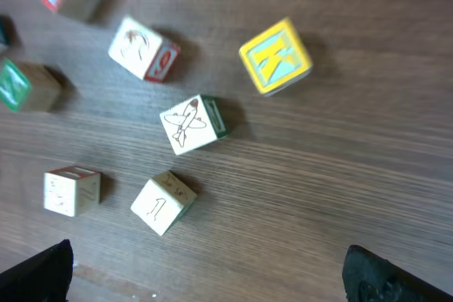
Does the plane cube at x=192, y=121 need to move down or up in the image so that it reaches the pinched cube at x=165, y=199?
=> down
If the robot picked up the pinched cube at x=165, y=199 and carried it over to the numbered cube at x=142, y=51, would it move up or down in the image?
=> up
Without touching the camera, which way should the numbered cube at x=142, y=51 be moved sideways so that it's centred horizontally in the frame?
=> right
